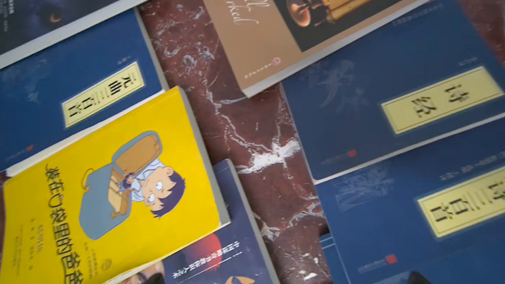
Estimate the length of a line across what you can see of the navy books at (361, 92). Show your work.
Physical size ≈ 18.3 cm
Edges: (293, 118), (487, 47)
Size in pixels = √((487 − 293)² + (118 − 47)²) = 207 px
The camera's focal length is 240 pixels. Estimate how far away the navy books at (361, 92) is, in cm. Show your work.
Depth = focal length × physical size ÷ size in pixels = 240 × 18.3 ÷ 207 = 21.2 cm
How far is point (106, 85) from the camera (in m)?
0.255
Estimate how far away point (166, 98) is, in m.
0.246
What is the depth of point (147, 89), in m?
0.248
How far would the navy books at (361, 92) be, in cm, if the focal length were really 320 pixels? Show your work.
Depth = focal length × physical size ÷ size in pixels = 320 × 18.3 ÷ 207 = 28.3 cm
